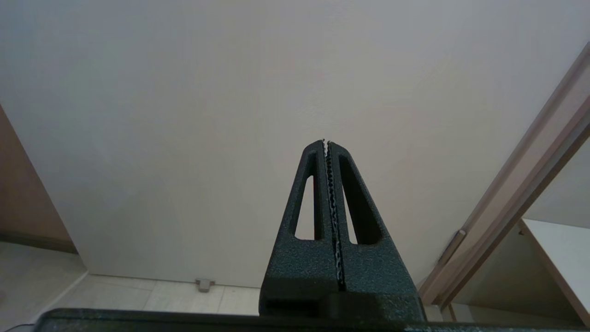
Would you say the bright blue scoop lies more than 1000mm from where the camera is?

bright blue scoop not found

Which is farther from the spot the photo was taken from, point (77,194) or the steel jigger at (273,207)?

steel jigger not found

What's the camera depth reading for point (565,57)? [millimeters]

441mm

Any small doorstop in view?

yes

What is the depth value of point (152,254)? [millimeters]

774mm

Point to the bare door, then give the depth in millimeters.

(230,92), 503mm

